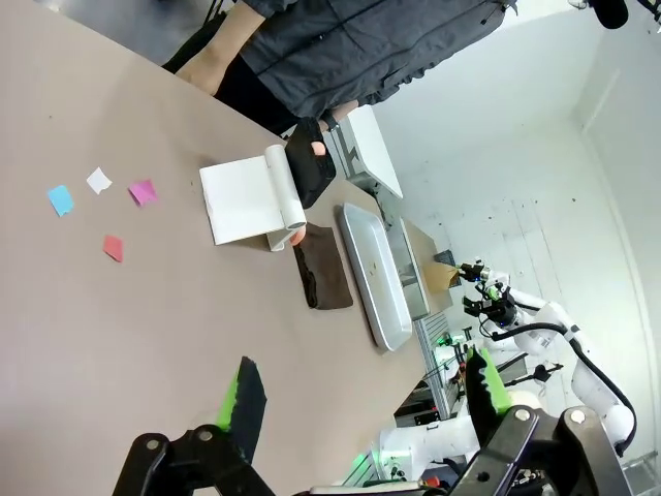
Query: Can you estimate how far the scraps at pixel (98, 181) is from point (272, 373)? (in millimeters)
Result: ~297 mm.
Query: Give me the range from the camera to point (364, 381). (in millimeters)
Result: ~686 mm.
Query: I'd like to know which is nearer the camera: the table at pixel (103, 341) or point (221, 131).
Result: The table at pixel (103, 341).
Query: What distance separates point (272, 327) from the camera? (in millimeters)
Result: ~478 mm.
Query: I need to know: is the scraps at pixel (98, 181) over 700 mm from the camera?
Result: No.
